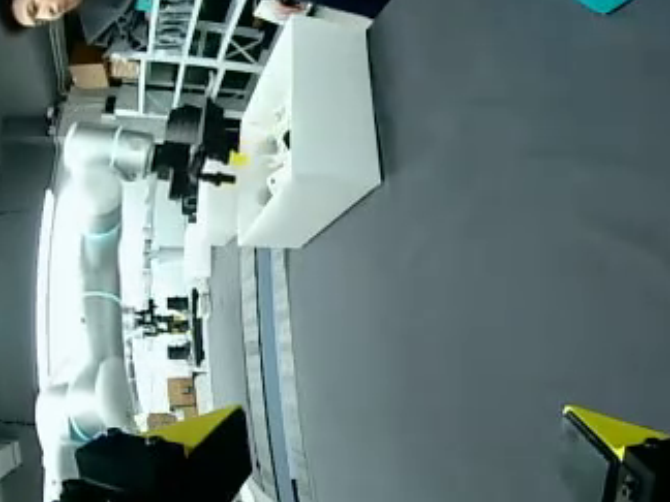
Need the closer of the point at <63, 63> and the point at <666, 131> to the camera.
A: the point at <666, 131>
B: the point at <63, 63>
A
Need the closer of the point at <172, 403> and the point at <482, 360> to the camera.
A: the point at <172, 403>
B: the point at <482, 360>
B
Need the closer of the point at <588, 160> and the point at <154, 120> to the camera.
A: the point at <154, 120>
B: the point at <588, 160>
B
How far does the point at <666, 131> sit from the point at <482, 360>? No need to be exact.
0.3 m.
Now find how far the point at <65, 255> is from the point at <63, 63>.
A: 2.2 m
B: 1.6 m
A
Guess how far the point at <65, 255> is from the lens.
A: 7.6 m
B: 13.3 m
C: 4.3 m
C
